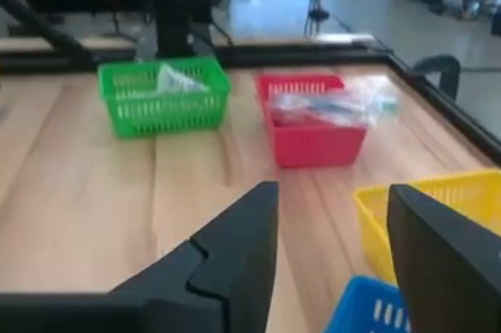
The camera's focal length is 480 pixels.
**How far in front of the end effector tip, along its axis, is the yellow basket @ x=481, y=194?
(A) 287 mm
(B) 480 mm
(C) 172 mm**
(A)

**How far do I shift left or right to line up with the yellow basket @ x=481, y=194?
(A) left by 155 mm
(B) right by 155 mm**
(B)

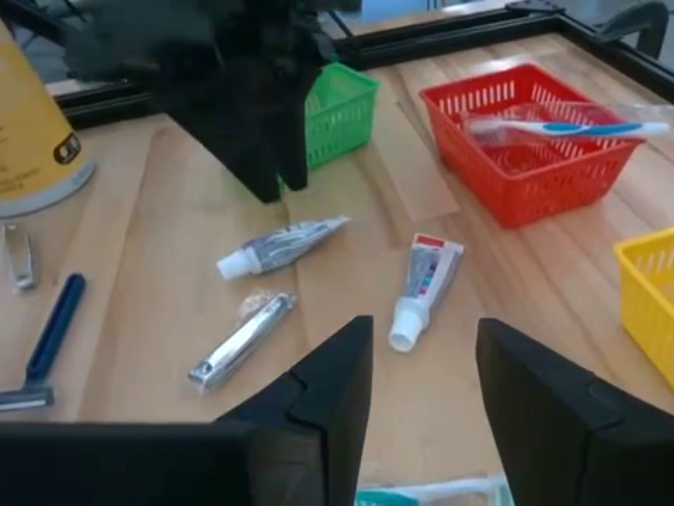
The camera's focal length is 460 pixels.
**How far in front of the end effector tip, along its axis, is the red basket @ x=530, y=180?
(A) 428 mm
(B) 204 mm**
(B)

**How far do I shift left or right to line up with the toothbrush @ x=636, y=128?
(A) right by 155 mm
(B) left by 155 mm**
(A)

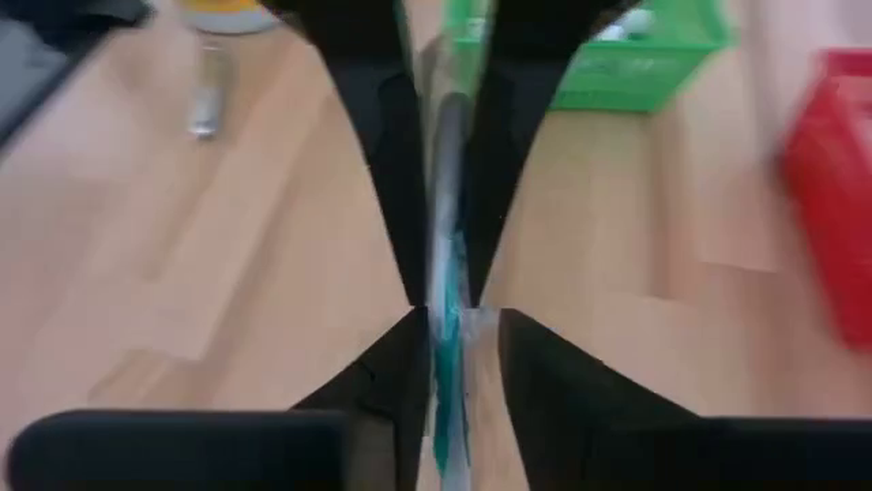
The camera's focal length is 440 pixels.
**How far in front of the end effector tip, along its axis, is the green basket @ x=628, y=74?
(A) 172 mm
(B) 91 mm**
(A)

**How far do I shift left or right to line up with the red basket @ x=827, y=152?
(A) right by 181 mm
(B) left by 181 mm**
(A)

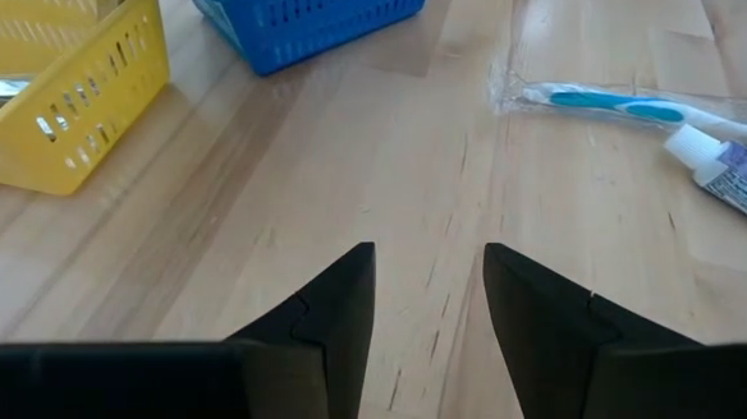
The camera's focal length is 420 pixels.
**How far in front of the end effector tip, along its axis, is the tube @ x=737, y=175?
(A) 129 mm
(B) 57 mm
(C) 86 mm
(D) 193 mm**
(C)

**How far do I shift left or right to line up with the tube @ x=737, y=175?
(A) right by 149 mm
(B) left by 149 mm**
(A)

